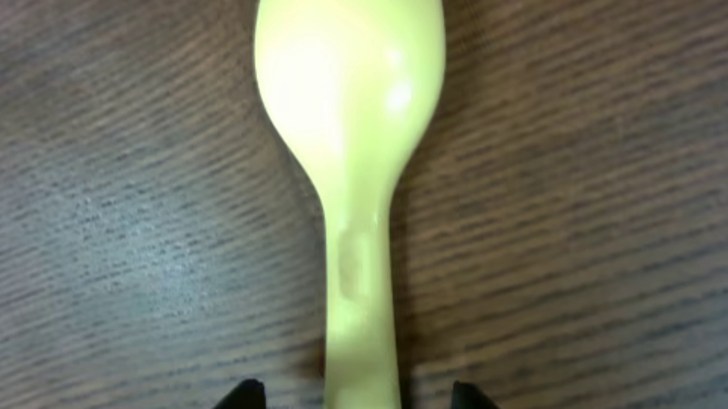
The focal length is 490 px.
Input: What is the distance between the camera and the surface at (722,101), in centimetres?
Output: 8.2cm
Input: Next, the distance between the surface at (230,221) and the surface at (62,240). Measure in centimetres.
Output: 4.3cm
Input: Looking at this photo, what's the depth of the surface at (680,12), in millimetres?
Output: 82mm
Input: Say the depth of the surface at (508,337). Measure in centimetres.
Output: 9.3cm
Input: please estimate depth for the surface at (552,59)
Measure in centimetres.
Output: 8.6cm
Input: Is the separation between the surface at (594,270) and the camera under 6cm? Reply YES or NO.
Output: NO
